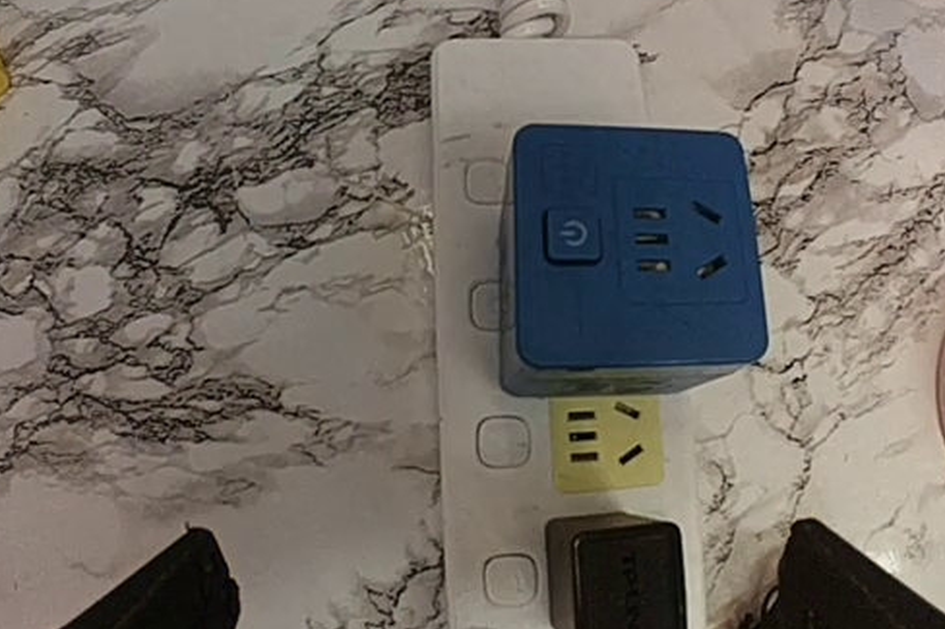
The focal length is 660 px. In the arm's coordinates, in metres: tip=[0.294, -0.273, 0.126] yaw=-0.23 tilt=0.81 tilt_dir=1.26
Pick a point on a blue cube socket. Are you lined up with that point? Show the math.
Blue cube socket: at (630, 277)
Where the gripper would land, going straight down: (482, 528)
Error right in the picture ≈ 0.031 m
Error up in the picture ≈ 0.059 m
Picture right, in the arm's axes = (cos(yaw), sin(yaw)) = (cos(-0.23), sin(-0.23)) = (0.974, -0.228)
Picture up, in the arm's axes = (-sin(yaw), cos(yaw)) = (0.228, 0.974)
Move = error right · picture right + error up · picture up = 0.031 · (0.974, -0.228) + 0.059 · (0.228, 0.974) = (0.044, 0.050) m
New position = tip + move = (0.294, -0.273) + (0.044, 0.050) = (0.338, -0.223) m
Distance to move = √(0.044² + 0.050²) = 0.067 m
Lined up (within 0.02 m)? 0.067 ≥ 0.02, so no
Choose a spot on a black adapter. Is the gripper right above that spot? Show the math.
Black adapter: at (612, 566)
Where the gripper would land, going straight down: (482, 528)
Error right in the picture ≈ 0.028 m
Error up in the picture ≈ -0.006 m
Picture right, in the arm's axes = (cos(yaw), sin(yaw)) = (cos(-0.23), sin(-0.23)) = (0.974, -0.228)
Picture up, in the arm's axes = (-sin(yaw), cos(yaw)) = (0.228, 0.974)
Move = error right · picture right + error up · picture up = 0.028 · (0.974, -0.228) + (-0.006) · (0.228, 0.974) = (0.026, -0.012) m
New position = tip + move = (0.294, -0.273) + (0.026, -0.012) = (0.320, -0.285) m
Distance to move = √(0.026² + (-0.012)²) = 0.029 m
Lined up (within 0.02 m)? 0.029 ≥ 0.02, so no
